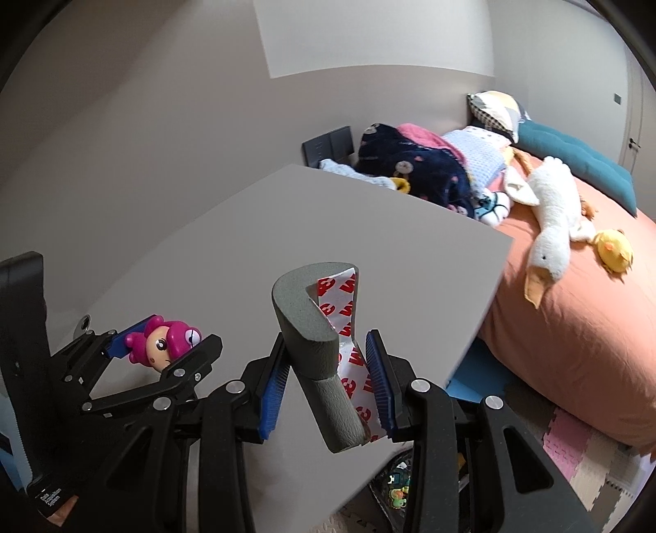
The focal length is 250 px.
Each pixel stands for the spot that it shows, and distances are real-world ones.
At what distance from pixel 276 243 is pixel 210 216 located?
0.20 metres

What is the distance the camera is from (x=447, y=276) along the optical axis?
0.26 metres

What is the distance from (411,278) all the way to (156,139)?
1.500 ft

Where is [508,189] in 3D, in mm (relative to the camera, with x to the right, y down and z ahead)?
(653, -319, 705)

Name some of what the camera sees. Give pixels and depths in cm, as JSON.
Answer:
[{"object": "grey foam corner guard", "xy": [320, 352], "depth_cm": 8.1}]

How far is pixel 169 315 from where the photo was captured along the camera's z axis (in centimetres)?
28.5

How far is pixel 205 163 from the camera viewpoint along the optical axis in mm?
406

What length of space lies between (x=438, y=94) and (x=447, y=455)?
1.30 metres

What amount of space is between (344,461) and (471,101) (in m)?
1.82

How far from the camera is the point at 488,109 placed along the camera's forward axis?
1.09 meters

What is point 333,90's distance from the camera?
51.7 centimetres

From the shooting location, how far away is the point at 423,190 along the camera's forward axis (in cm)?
50.6

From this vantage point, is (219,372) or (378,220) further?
(378,220)

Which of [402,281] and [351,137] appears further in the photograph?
[351,137]

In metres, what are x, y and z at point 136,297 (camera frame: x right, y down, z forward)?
(-0.314, 0.033, 0.321)

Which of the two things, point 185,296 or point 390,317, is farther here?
point 185,296

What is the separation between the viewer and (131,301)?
1.041ft

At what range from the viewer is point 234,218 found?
1.381 ft
